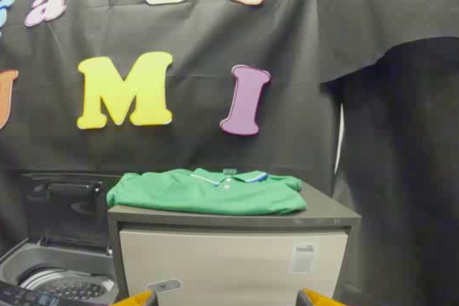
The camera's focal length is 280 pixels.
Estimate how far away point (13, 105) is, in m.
0.845
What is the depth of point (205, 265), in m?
0.400
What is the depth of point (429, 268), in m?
0.534
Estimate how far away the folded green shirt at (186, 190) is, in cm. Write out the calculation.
True size: about 30.8 cm
Edge pixels: (112, 187), (302, 195)
Apparent size = sqrt((302 - 112)^2 + (195 - 187)^2) = 190 px
Depth = focal length * true size / apparent size = 280 * 30.8 / 190 = 45.4 cm
